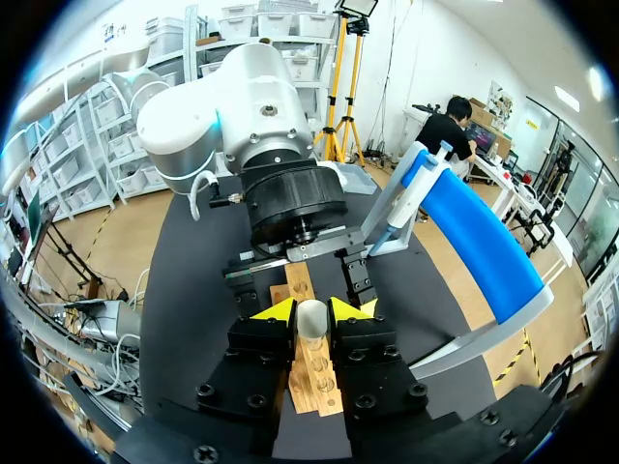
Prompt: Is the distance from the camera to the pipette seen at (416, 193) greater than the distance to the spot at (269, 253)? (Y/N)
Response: Y

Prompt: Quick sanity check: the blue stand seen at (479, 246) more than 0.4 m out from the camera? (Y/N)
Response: N

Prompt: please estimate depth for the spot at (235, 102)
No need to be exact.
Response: 17 cm from the camera.

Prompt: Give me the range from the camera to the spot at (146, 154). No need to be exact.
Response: About 136 cm from the camera.

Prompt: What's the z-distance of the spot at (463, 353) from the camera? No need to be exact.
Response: Approximately 16 cm.

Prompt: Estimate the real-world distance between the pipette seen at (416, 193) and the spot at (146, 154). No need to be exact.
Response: I get 214 cm.

